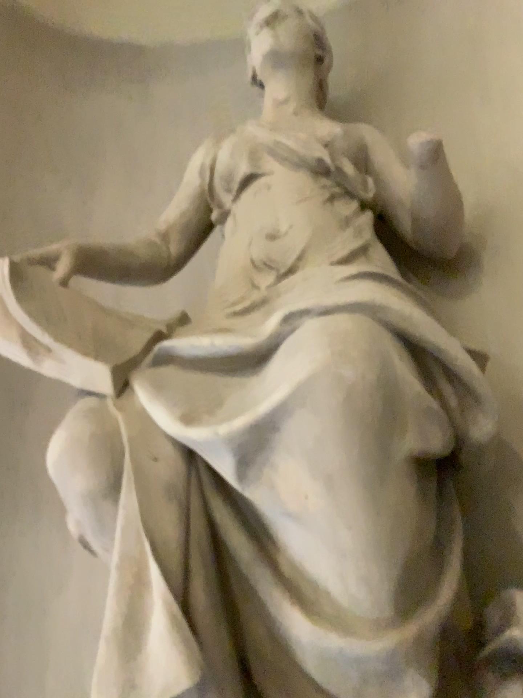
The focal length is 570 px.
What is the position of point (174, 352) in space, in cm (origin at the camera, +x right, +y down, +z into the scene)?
(-23, 1, 147)

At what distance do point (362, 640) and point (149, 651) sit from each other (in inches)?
15.9

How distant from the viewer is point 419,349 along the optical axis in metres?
1.25

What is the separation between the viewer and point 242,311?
162cm

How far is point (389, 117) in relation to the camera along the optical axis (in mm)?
2801

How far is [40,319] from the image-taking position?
1.48 metres

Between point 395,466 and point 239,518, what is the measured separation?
0.37 metres

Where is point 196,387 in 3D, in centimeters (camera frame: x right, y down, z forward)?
(-15, 9, 132)

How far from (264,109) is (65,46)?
1.64 metres

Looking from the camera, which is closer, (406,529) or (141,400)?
(406,529)

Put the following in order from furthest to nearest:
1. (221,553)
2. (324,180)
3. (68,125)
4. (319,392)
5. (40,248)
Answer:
(68,125)
(324,180)
(40,248)
(221,553)
(319,392)

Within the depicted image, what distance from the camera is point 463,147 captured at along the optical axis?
247 centimetres

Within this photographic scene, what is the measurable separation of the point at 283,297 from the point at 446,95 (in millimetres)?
1700

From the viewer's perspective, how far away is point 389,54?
291cm

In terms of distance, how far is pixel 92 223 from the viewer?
2.93 metres

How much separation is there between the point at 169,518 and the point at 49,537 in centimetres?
140

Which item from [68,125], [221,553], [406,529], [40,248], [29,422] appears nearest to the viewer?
[406,529]

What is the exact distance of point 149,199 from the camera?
3051 mm

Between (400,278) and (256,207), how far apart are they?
677mm

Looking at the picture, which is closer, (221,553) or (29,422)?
(221,553)

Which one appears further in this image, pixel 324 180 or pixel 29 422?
pixel 29 422

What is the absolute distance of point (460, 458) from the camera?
4.76 feet

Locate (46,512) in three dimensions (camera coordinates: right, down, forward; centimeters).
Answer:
(-90, 69, 238)
